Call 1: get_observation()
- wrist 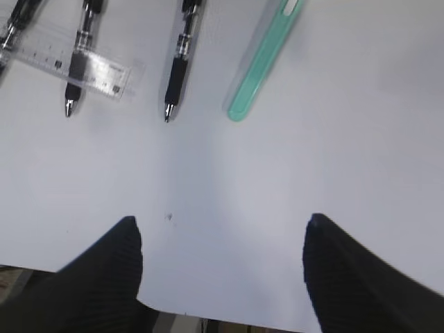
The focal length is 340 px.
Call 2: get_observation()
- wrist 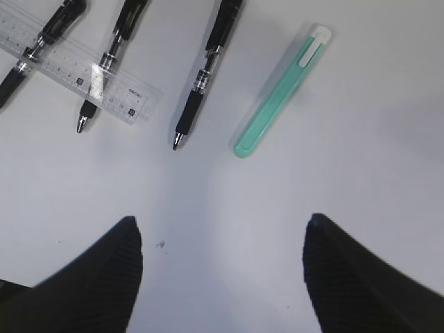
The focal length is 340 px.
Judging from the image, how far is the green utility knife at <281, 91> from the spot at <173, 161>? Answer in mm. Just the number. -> 111
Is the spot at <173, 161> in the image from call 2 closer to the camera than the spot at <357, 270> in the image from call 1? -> no
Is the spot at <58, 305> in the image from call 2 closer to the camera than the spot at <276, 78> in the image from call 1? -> yes
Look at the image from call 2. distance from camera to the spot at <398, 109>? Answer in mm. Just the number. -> 291
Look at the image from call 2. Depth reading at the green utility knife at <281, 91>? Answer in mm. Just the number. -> 286
